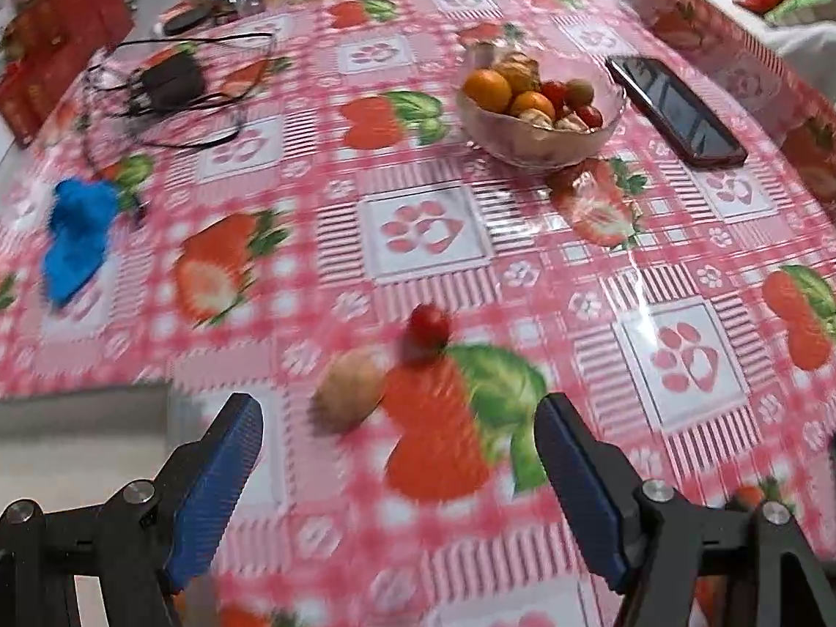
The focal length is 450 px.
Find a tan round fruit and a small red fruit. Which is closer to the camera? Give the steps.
Tan round fruit: at (352, 389), depth: about 19.9 cm
Small red fruit: at (428, 324), depth: about 21.9 cm
Comparison: 19.9 < 21.9
Closer: tan round fruit
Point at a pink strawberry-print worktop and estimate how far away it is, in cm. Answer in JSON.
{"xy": [431, 231], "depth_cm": 27.2}
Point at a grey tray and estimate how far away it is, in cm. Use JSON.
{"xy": [57, 407], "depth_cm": 19.6}
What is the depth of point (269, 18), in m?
0.49
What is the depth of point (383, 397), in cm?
21.6
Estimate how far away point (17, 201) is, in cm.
31.5
